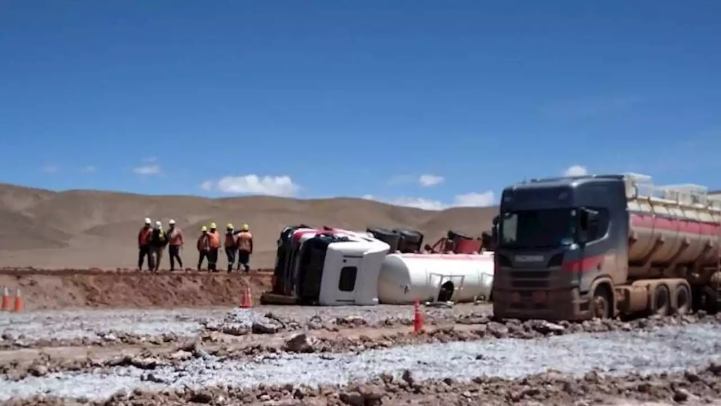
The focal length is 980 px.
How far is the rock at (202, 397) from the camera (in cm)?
1136.7
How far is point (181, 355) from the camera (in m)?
14.73
